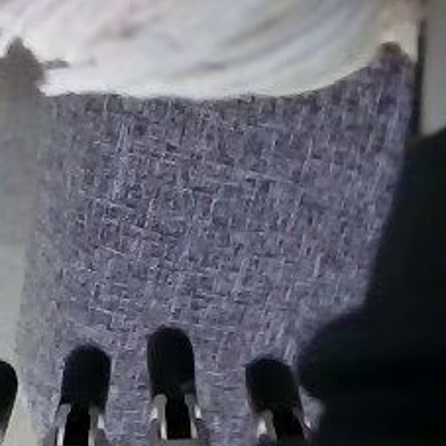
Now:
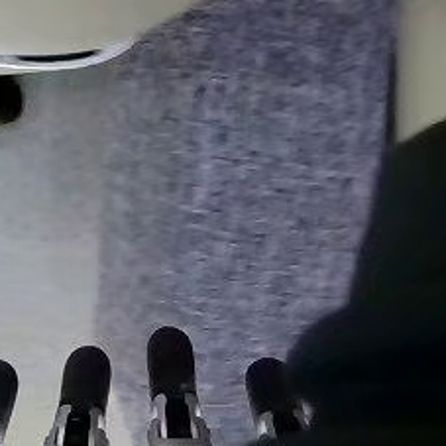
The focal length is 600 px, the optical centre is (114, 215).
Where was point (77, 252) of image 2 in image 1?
[20, 258]
